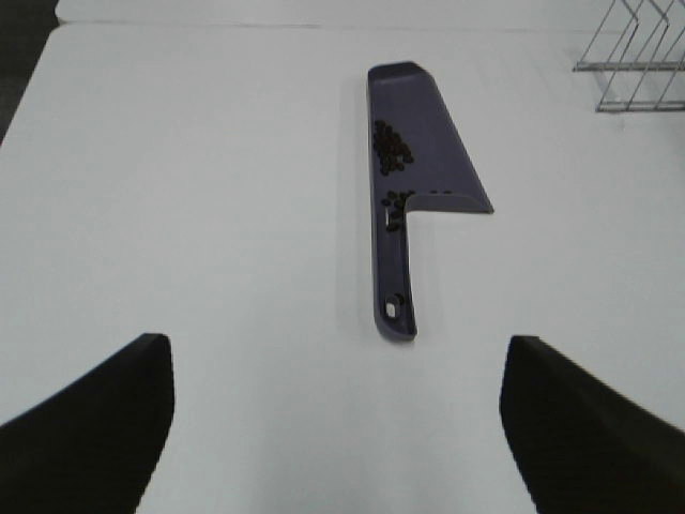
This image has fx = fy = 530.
Q1. The beans — how far ahead of the fingertips along the approach axis?
A1. approx. 34.2 centimeters

Q2. Which way must you shift to be aligned with the beans: left or right?
A2. right

Q3. my fingertips and the dustpan: how far apart?
A3. approx. 37.5 centimeters

